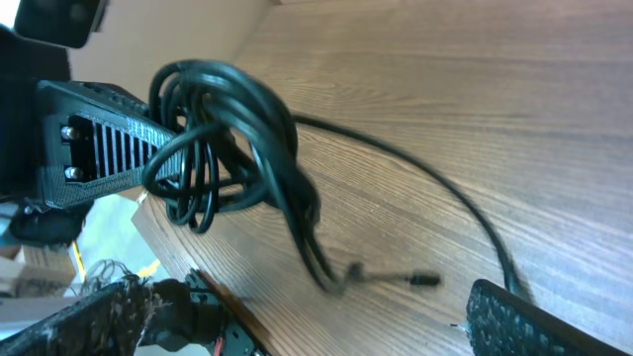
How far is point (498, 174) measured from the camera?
0.430 m

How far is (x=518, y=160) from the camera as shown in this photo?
424 millimetres

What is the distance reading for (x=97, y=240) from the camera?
299.4 centimetres

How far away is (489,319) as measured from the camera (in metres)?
0.085

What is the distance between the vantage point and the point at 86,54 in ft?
2.584

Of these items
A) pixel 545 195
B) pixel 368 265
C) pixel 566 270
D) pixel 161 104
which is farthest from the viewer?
pixel 368 265

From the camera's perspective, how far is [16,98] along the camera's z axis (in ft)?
0.498

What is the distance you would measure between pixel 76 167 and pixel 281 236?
44.7cm

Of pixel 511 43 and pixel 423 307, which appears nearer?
pixel 423 307

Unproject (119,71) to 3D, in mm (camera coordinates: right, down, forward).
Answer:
(-515, -277, 843)

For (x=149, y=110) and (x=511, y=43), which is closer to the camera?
(x=149, y=110)

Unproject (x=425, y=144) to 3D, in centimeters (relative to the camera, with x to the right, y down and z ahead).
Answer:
(17.9, -5.0, 51.2)

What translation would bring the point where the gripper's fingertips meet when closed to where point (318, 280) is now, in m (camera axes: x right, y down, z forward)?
(0.008, 0.126, 0.402)

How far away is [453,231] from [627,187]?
0.615 ft

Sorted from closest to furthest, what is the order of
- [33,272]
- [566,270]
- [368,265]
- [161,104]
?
[161,104] → [566,270] → [368,265] → [33,272]

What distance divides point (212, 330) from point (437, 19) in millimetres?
695

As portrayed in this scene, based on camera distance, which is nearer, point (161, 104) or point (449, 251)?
point (161, 104)

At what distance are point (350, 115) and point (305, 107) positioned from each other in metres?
0.134

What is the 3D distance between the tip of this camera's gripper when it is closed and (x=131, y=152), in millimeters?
133

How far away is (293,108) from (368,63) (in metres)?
0.194

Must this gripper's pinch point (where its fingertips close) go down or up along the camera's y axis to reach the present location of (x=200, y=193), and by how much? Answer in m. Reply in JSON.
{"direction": "up", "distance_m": 0.026}

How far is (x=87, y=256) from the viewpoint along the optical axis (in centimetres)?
297.7

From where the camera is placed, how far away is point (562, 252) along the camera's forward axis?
357 millimetres

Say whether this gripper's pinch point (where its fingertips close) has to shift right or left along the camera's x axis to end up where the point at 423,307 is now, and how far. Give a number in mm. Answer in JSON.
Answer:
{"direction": "right", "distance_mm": 142}

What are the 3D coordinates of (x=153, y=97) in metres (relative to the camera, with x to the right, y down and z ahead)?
(-0.086, -0.042, 0.172)

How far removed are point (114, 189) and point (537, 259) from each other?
16.67 inches

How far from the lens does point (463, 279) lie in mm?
399
